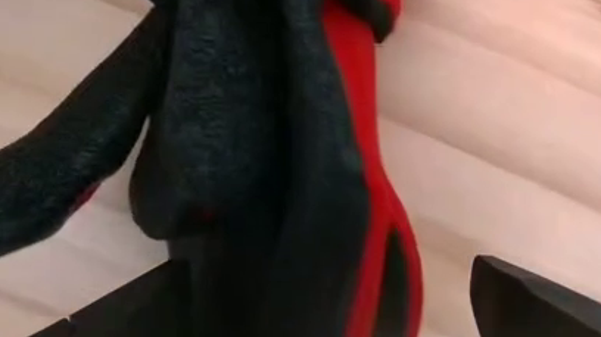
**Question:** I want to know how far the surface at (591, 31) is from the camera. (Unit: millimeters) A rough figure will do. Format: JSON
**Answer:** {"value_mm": 139}

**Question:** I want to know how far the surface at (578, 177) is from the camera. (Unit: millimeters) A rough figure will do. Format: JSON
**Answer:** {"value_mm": 138}

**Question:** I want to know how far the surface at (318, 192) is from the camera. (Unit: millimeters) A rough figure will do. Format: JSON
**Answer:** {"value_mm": 78}

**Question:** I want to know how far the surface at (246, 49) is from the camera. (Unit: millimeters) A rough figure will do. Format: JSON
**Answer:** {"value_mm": 85}

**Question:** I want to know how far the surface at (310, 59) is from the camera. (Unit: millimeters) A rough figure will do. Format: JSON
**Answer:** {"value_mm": 81}

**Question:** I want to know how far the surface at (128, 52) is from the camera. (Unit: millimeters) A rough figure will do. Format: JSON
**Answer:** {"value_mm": 93}

